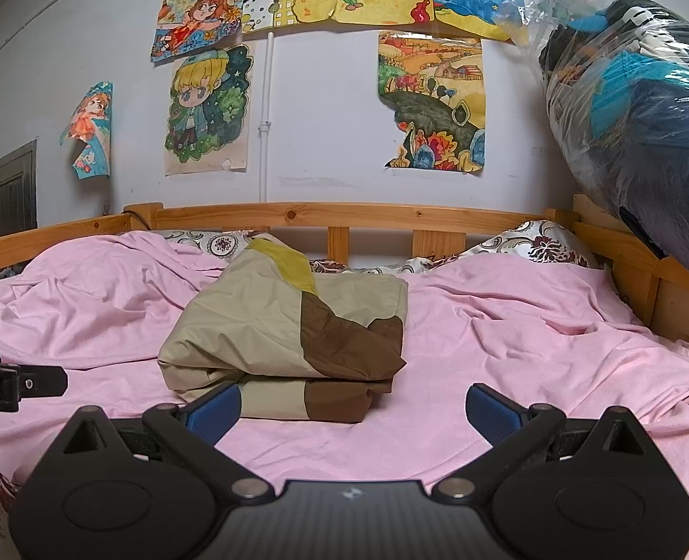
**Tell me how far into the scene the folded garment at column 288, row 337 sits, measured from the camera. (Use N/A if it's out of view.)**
approximately 37.2 centimetres

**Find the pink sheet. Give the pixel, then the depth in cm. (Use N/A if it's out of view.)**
column 516, row 351, 41.3 centimetres

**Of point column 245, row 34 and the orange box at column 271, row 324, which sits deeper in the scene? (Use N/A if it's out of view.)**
N/A

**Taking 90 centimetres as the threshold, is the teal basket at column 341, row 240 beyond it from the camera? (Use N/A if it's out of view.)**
N/A

